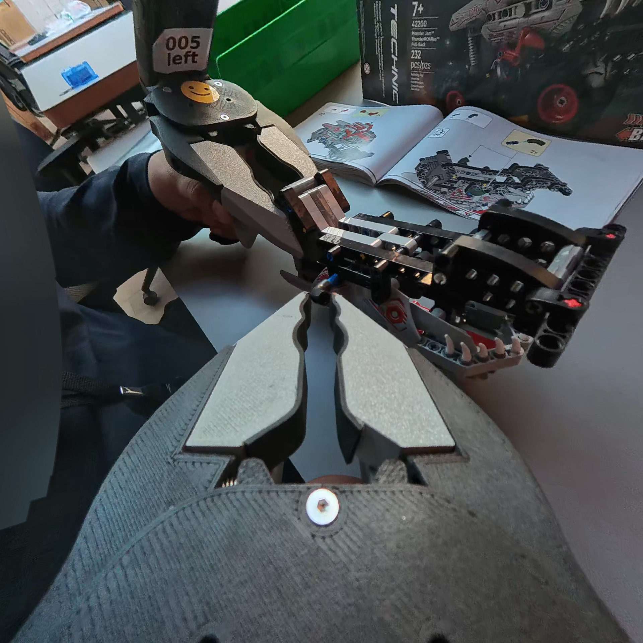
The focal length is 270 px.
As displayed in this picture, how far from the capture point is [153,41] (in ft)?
0.546

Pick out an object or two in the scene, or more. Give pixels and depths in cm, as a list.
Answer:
- small dark grey curved connector (322, 290): 14.6 cm
- green bin (288, 55): 37.7 cm
- open instruction booklet (470, 163): 26.0 cm
- chassis (470, 268): 10.8 cm

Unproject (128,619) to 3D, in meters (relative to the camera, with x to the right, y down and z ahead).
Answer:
(-0.027, 0.042, 0.038)

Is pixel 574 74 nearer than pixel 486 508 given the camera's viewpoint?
No

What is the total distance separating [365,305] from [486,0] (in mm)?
294

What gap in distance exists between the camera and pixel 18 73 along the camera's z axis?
7.444 feet

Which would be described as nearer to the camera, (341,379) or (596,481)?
(341,379)

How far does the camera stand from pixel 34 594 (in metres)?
0.139

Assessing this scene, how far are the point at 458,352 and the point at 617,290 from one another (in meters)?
0.141

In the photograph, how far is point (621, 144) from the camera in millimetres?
231

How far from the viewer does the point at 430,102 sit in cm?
31.9

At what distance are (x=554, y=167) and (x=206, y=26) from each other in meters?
0.293

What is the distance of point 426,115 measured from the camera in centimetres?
30.7

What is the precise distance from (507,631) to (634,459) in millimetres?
165

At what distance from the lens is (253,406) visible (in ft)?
0.241

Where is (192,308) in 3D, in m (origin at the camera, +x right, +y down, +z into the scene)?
(-0.129, -0.013, 0.271)

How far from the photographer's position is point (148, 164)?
233mm

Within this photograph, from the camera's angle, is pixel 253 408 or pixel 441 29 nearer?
pixel 253 408
